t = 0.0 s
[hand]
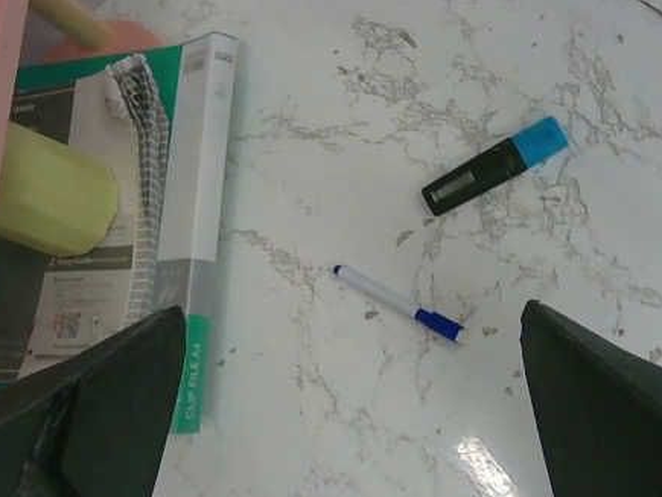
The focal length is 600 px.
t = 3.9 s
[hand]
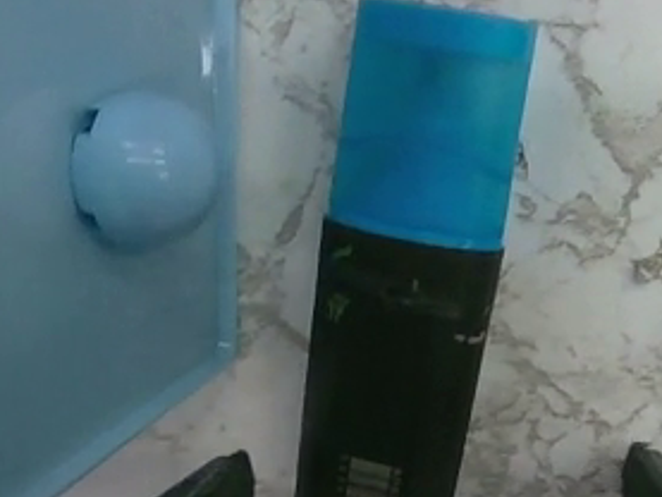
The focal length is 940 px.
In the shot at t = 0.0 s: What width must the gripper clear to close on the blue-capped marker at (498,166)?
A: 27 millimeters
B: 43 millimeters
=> A
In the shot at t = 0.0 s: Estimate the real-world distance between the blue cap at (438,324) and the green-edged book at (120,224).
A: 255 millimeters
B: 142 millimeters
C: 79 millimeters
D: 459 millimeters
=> A
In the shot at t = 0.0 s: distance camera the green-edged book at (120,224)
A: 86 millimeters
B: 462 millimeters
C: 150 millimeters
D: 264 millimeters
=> B
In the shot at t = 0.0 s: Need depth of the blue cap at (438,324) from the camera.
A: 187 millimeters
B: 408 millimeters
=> B
